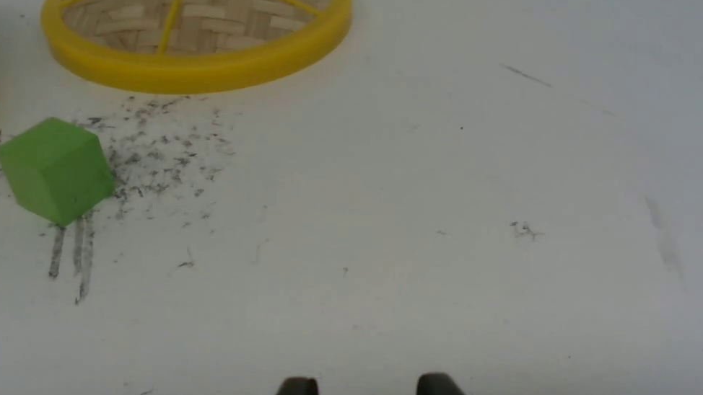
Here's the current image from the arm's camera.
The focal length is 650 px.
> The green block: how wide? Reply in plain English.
My estimate is 4.4 cm.
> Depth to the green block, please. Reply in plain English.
27.7 cm.
